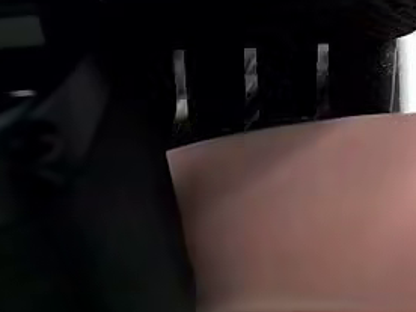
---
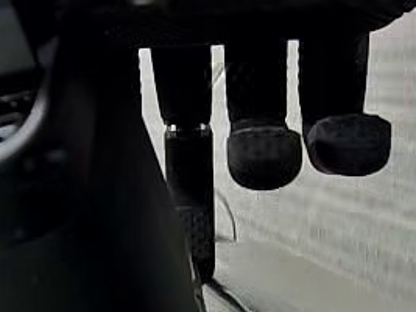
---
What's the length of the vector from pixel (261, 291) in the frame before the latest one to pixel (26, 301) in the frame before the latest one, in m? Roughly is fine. 0.04 meters
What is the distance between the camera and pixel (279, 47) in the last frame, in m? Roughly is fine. 0.13 meters.
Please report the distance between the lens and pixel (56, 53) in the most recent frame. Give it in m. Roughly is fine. Somewhere near 0.06 meters.
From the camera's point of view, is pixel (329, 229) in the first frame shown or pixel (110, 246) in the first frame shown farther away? Pixel (329, 229) in the first frame shown is further away.
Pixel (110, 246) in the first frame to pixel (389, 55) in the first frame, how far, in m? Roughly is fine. The distance is about 0.07 meters.
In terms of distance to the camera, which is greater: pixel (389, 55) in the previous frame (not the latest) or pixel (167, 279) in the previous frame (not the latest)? I'd go with pixel (389, 55) in the previous frame (not the latest).
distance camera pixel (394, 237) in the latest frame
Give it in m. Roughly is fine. Roughly 0.72 meters.
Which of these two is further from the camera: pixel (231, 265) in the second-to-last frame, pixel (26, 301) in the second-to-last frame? Pixel (231, 265) in the second-to-last frame is deeper.
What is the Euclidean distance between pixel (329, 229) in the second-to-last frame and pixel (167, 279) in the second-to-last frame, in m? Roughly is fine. 0.03 meters or so.
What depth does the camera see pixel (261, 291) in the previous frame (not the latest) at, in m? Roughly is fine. Roughly 0.08 meters.
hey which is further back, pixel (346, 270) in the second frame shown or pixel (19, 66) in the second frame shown Pixel (346, 270) in the second frame shown sits farther back.
